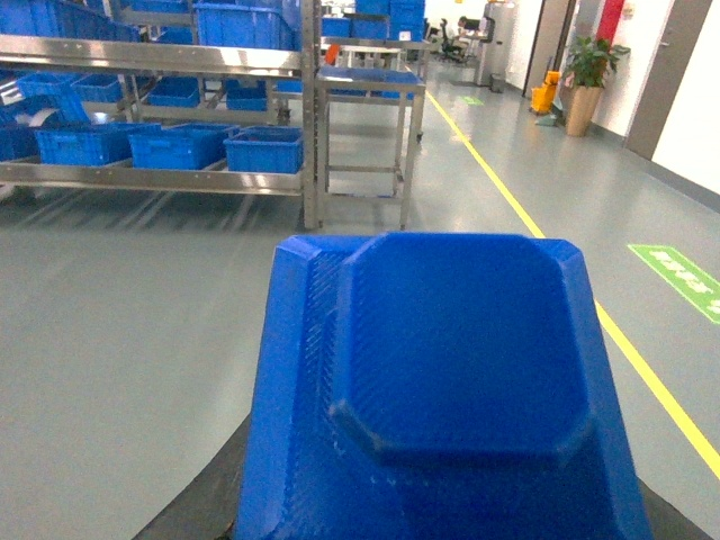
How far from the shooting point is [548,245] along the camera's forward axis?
0.07 metres

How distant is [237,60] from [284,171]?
52.3cm

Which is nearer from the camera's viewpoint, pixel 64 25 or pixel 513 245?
pixel 513 245

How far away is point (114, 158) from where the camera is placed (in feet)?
7.52

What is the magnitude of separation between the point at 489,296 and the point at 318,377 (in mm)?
28

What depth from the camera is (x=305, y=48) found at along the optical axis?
2024mm

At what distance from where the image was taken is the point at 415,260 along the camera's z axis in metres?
0.07

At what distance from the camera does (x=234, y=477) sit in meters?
0.07

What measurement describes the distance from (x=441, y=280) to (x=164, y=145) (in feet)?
7.92

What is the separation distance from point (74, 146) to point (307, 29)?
1.26 m

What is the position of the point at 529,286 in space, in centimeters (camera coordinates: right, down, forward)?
(2.3, 0.1, 6.6)

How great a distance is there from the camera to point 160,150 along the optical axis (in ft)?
7.15

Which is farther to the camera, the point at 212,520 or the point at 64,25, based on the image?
the point at 64,25

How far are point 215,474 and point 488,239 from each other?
0.06m

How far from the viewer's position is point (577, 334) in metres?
0.06

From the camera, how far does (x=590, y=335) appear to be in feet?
0.21

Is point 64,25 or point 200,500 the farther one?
point 64,25

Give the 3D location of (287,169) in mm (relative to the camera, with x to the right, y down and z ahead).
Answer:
(-405, -550, 2216)

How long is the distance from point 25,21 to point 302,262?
2491 mm

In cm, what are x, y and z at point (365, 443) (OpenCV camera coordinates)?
(-0.1, 2.2, 6.1)

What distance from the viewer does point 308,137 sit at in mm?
2229
